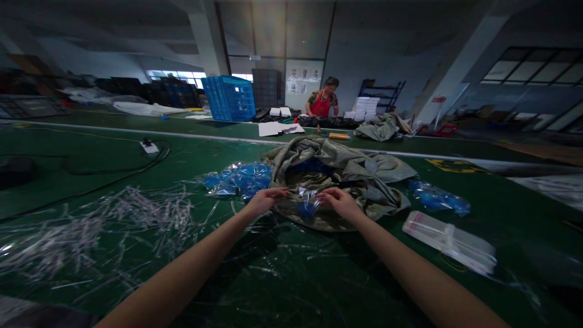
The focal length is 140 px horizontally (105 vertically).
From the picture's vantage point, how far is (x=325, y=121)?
1.721 m

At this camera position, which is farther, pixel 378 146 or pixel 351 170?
pixel 378 146

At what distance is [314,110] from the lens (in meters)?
2.262

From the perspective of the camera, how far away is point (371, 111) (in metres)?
1.952

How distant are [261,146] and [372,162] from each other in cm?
73.1

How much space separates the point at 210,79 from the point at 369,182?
1.823 m

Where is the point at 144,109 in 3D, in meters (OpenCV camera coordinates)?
(-1.784, -0.883, 1.661)

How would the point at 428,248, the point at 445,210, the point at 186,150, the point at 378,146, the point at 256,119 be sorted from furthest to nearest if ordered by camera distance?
the point at 256,119 > the point at 378,146 > the point at 186,150 > the point at 445,210 > the point at 428,248

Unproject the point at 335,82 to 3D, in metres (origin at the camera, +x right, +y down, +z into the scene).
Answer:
(0.544, -1.521, 1.934)

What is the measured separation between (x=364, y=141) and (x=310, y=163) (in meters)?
0.884

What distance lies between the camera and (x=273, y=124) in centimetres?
137.5

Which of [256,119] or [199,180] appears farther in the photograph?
[256,119]

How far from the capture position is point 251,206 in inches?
13.69

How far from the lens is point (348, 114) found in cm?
205.1

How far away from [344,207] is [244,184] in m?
0.361

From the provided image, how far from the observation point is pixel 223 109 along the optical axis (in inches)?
60.45

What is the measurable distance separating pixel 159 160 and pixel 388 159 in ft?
3.820

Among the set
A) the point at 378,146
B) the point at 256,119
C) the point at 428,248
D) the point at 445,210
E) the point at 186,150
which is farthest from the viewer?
the point at 256,119

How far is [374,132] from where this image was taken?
124.9 cm

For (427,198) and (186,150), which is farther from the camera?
(186,150)

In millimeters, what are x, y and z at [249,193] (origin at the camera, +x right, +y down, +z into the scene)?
(-165, 128, 501)

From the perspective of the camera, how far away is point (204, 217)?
424 mm

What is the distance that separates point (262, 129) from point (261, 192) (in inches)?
42.96
